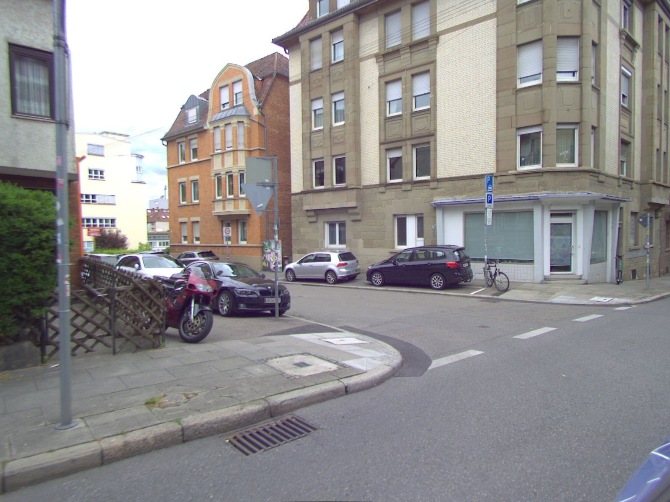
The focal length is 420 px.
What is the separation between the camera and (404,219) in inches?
819

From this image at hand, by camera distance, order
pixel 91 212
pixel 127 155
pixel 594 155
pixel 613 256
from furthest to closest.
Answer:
1. pixel 127 155
2. pixel 91 212
3. pixel 613 256
4. pixel 594 155

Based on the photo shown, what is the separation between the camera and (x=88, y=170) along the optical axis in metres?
63.0

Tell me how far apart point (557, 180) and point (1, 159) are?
17625 mm

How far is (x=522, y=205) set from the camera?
56.0 feet

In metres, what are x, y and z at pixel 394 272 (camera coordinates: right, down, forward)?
(2.45, 0.86, 17.27)

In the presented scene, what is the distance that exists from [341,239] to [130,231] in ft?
184

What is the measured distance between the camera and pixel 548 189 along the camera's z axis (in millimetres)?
16387

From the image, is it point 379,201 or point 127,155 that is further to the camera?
point 127,155

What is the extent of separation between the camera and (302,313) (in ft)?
36.5

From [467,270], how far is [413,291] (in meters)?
2.26

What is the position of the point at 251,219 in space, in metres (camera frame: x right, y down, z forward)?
(-5.61, -2.01, 27.68)

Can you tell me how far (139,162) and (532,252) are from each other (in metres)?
78.3

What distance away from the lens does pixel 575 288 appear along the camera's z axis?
14964 mm

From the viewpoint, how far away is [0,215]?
4508 mm

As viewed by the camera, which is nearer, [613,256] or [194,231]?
[613,256]

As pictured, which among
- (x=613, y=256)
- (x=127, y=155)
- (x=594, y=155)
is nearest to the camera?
(x=594, y=155)

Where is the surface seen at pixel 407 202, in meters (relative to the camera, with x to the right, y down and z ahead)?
(3.52, -2.28, 20.36)

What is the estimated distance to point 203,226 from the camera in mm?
31409

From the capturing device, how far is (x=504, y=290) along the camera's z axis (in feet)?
48.9

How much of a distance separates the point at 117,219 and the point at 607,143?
67.4 m

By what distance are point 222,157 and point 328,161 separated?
9327 millimetres

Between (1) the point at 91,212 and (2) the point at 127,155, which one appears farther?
(2) the point at 127,155
